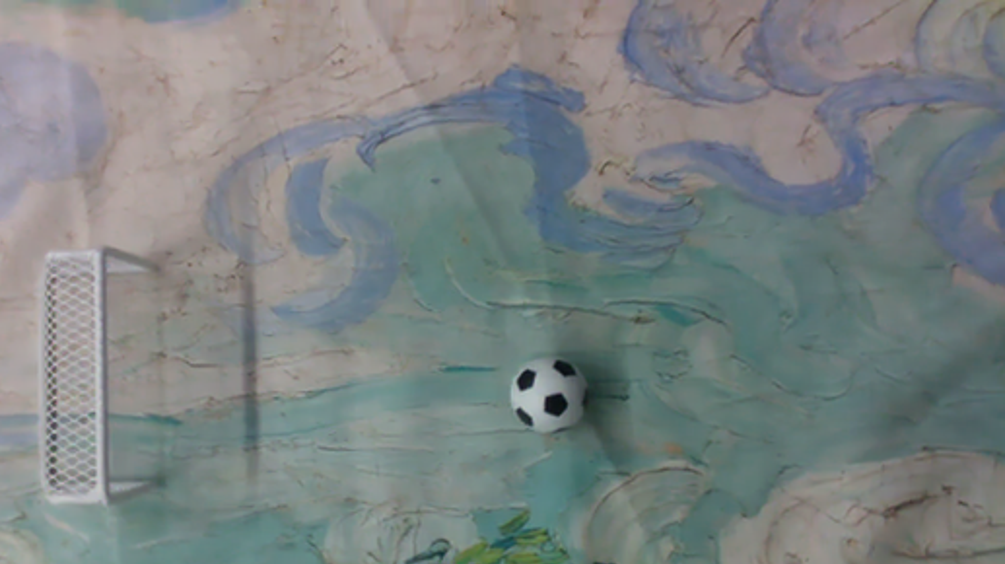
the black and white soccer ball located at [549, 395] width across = 0.032 m.
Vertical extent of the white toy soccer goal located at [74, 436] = 0.062 m.
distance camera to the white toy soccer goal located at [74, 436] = 0.447 m.
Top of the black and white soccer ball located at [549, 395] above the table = 0.034 m.
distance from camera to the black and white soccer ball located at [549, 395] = 0.387 m.
